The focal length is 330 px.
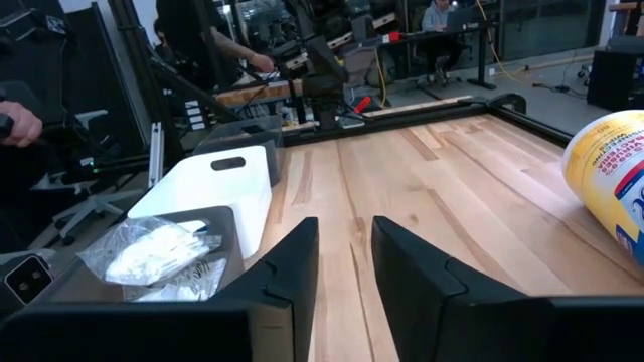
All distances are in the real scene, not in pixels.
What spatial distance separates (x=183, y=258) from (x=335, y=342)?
15.0 centimetres

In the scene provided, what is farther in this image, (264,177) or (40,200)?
(40,200)

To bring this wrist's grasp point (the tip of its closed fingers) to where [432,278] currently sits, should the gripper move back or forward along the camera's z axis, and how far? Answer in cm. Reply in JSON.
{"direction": "back", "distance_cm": 4.2}

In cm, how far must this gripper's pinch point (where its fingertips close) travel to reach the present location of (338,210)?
35.2

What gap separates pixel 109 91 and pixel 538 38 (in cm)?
515.1

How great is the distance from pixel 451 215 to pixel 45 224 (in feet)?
11.236

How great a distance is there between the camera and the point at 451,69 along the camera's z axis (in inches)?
164.47

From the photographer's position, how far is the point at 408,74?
4079 millimetres

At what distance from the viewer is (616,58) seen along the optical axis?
283.8 cm

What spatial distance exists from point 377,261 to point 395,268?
0.015m

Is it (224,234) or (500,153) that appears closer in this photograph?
(224,234)

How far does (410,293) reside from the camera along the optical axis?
0.077 m

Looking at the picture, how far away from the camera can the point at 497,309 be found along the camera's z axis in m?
0.046

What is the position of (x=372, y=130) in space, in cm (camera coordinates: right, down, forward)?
(11.7, -11.9, 75.5)

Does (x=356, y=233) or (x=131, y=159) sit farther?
(x=131, y=159)

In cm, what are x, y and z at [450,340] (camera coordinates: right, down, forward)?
(2.4, 2.9, 6.0)

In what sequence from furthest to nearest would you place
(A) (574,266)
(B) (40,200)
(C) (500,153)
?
(B) (40,200), (C) (500,153), (A) (574,266)

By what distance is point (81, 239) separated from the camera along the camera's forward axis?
2.459 m

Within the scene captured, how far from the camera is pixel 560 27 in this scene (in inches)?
165.93

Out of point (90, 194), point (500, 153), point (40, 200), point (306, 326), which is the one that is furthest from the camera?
point (90, 194)

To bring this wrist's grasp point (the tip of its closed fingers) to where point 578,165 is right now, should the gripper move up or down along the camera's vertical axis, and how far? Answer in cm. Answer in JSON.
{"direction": "up", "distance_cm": 3.5}

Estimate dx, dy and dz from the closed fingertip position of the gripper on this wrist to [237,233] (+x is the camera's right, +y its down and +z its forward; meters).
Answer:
(-0.101, 0.038, 0.247)

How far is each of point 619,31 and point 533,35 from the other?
1.202 meters

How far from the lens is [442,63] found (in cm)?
400.1

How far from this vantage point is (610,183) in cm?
27.9

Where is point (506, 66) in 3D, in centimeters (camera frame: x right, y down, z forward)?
(250.6, -155.8, 441.3)

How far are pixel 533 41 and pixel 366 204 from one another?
5.040 m
